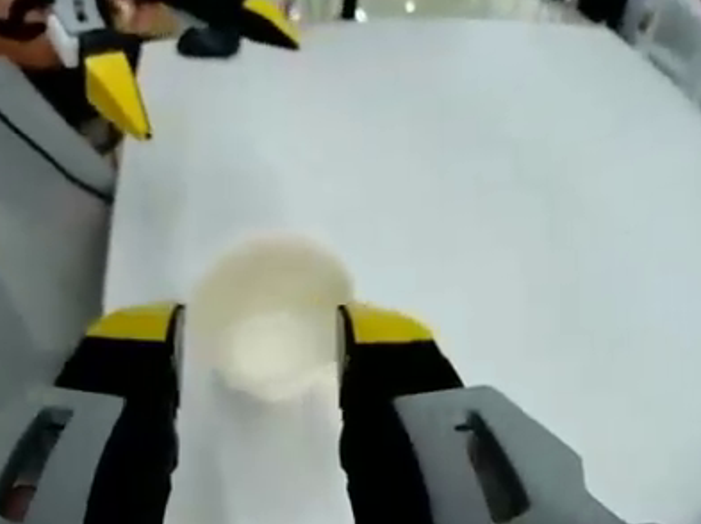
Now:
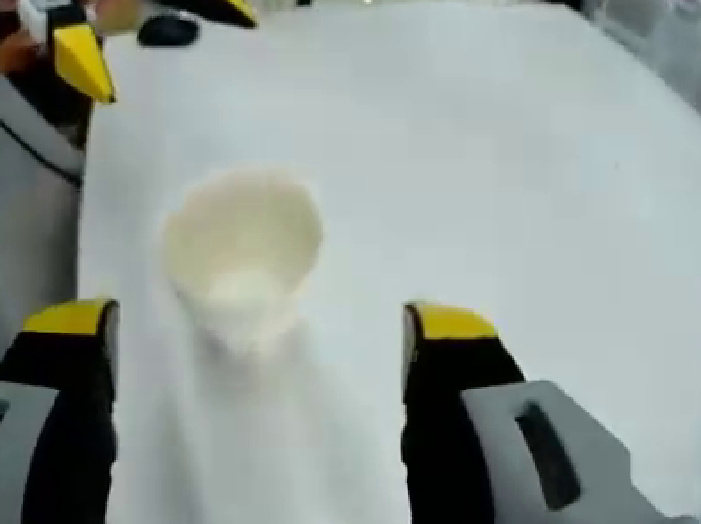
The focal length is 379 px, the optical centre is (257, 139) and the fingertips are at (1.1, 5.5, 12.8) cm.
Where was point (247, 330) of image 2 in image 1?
[272, 386]
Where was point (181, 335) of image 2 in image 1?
[207, 386]
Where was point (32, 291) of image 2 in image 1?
[59, 312]
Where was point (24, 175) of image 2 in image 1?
[53, 194]
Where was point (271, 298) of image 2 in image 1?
[296, 358]
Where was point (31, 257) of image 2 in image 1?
[58, 277]
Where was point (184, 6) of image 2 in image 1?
[224, 23]
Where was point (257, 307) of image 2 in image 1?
[283, 367]
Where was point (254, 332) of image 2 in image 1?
[281, 393]
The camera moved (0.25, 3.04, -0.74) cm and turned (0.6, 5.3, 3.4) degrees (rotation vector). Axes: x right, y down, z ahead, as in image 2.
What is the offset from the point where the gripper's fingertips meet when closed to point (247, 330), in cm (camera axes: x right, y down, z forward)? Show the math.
Same point in image 1: (272, 386)
Lens distortion: too large to triangulate
Estimated depth ≈ 15.6 cm
Right of the camera ≈ -0.5 cm
Down from the camera ≈ 8.7 cm
Offset = (right, down, depth) - fingertips = (-0.5, 8.7, 15.6) - (1.1, 5.5, 12.8) = (-1.6, 3.2, 2.8) cm
Between the fingers? no
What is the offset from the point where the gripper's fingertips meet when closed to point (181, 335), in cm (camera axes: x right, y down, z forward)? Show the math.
Same point in image 1: (207, 386)
Lens distortion: too large to triangulate
Estimated depth ≈ 22.3 cm
Right of the camera ≈ -5.1 cm
Down from the camera ≈ 13.1 cm
Offset = (right, down, depth) - fingertips = (-5.1, 13.1, 22.3) - (1.1, 5.5, 12.8) = (-6.2, 7.6, 9.5) cm
Between the fingers? no
